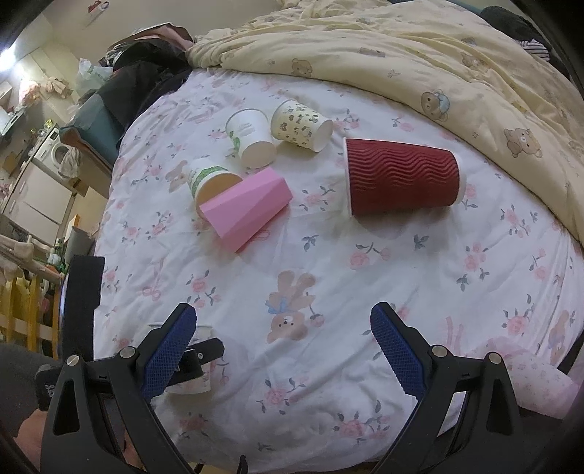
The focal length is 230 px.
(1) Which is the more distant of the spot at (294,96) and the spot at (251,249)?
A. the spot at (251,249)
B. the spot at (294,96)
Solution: B
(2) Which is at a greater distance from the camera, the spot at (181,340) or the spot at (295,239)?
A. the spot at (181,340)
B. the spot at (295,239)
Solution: B
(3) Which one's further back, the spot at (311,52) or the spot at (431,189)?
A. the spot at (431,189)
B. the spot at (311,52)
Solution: B
